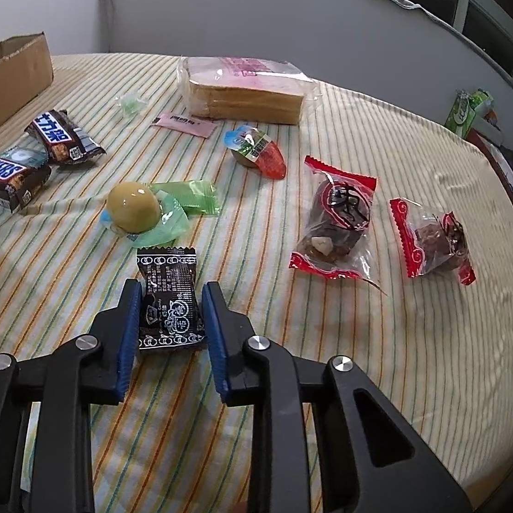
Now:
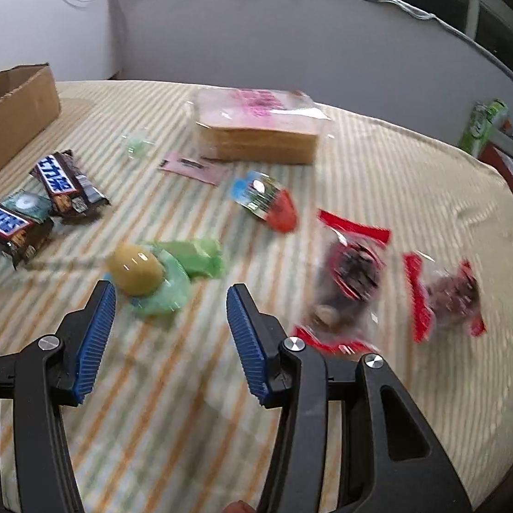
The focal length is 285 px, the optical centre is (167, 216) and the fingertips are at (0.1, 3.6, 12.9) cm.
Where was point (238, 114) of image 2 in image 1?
[228, 75]
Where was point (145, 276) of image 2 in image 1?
[143, 211]
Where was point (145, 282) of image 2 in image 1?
[143, 216]
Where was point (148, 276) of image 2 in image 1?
[145, 210]
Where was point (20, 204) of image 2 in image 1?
[16, 157]
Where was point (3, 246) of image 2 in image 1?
[0, 191]
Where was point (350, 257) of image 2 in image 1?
[340, 192]
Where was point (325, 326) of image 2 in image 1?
[321, 255]
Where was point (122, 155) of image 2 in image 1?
[116, 114]
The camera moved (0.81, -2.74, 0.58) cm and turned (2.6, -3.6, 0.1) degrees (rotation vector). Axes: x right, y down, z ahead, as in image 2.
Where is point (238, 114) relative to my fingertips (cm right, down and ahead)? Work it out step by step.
In image 1: (228, 75)
Lens distortion: too large to triangulate
Depth: about 20.9 cm
Right of the camera: about 5.6 cm
Down from the camera: about -8.0 cm
Offset = (right, down, depth) - fingertips = (5.6, -8.0, 20.9) - (0.1, 3.6, 12.9) = (5.5, -11.6, 8.0) cm
Between the fingers? no
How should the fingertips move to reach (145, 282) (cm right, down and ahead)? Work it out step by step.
In image 1: (143, 216)
Lens distortion: small
Corrected for the turn = (143, 216) rotated by (-2.6, 3.6, -0.1) degrees = (161, 229)
Parallax in y = 229 - 282 = -53 px
Pixels from centre = 229 - 216 = 13 px
Depth = (focal length * move down - pixels from centre * move ahead) / parallax = (285 * (-2.74) - 13 * 0.58) / (-53) = (-780.9 - 7.54) / (-53) = -788.44 / (-53) = 14.9 cm
Right of the camera = (x - centre x) * depth / focal length = (145 - 167) * 14.9 / 285 = -1.2 cm
Down from the camera = (y - centre y) * depth / focal length = (282 - 216) * 14.9 / 285 = 3.5 cm
Offset = (right, down, depth) - fingertips = (-1.2, 3.5, 14.9) - (0.1, 3.6, 12.9) = (-1.3, -0.1, 2.0) cm
Between the fingers? no
